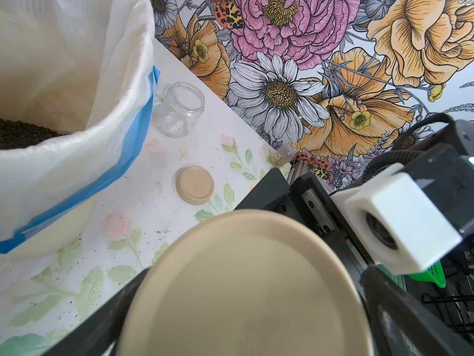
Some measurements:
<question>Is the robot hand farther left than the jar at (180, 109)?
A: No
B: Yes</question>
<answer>A</answer>
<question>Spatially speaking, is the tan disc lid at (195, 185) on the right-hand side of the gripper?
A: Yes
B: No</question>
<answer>B</answer>
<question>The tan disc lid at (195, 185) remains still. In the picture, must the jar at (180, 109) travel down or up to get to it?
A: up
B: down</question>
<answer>B</answer>
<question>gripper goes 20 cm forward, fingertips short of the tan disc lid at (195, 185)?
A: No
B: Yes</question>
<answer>B</answer>
